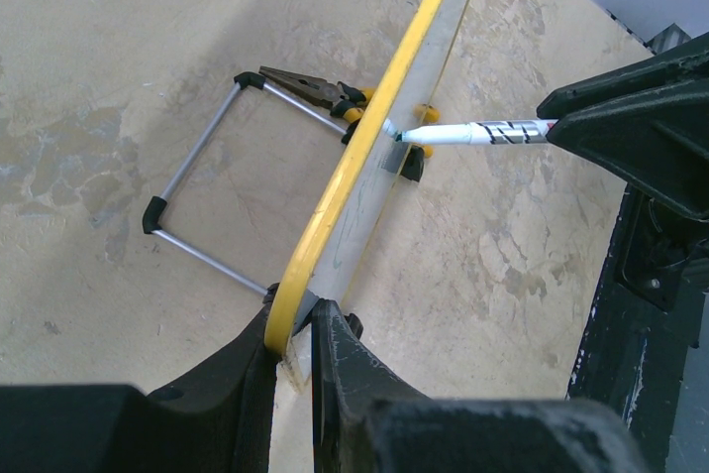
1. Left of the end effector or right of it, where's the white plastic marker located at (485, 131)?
right
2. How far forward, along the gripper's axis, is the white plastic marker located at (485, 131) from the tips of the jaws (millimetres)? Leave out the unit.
71
